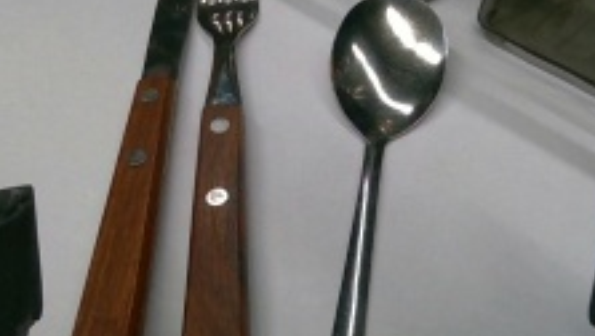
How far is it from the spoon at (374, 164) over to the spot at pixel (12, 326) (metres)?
I'd say 0.115m.
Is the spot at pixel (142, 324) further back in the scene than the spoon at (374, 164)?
No.
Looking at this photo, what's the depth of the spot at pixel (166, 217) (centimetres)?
Approximately 16.1cm.
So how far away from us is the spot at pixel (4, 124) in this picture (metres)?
0.189m.
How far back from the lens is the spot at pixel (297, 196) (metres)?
0.164m from the camera.
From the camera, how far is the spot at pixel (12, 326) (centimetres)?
Looks like 7.3cm.
